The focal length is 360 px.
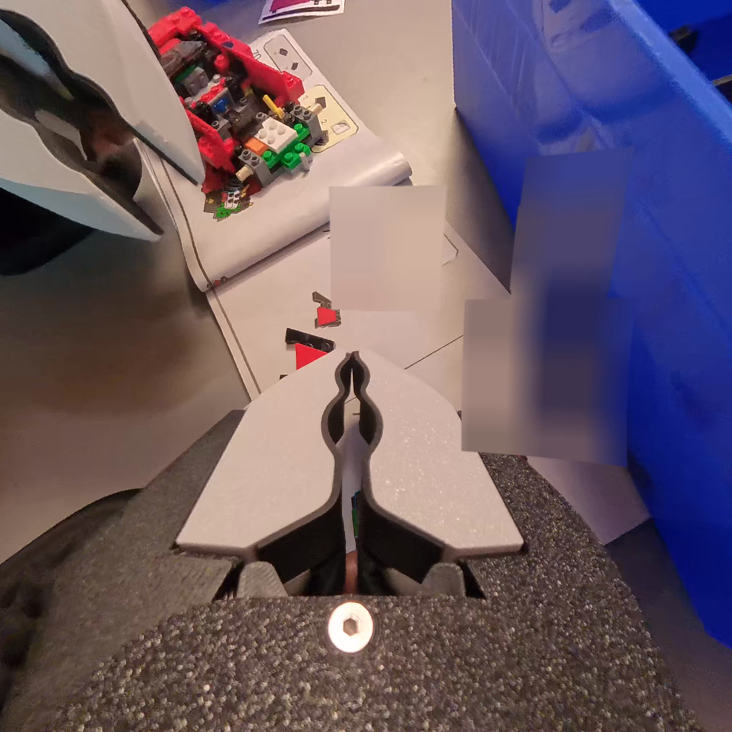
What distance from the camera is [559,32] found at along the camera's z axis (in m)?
0.095

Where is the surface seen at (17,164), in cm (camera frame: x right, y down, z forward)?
(-11.3, -6.5, 11.7)

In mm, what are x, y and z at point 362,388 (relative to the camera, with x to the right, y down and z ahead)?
(-1, 7, 114)

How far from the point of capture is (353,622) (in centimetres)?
5.1

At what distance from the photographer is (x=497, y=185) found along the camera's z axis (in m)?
0.182

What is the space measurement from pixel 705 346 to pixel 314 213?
16.7cm

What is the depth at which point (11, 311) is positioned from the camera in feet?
0.703

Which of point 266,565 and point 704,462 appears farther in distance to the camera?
point 704,462

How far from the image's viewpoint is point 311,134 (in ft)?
0.697

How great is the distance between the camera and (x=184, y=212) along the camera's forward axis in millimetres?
217

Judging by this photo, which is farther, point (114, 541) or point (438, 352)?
point (438, 352)

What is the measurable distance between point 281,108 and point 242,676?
0.251 metres

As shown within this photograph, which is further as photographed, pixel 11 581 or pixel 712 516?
pixel 11 581

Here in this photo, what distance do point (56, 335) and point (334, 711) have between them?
0.242 meters

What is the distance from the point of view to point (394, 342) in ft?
0.546

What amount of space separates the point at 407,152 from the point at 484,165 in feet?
0.141

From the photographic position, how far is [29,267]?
0.731ft

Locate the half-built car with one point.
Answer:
(234,108)
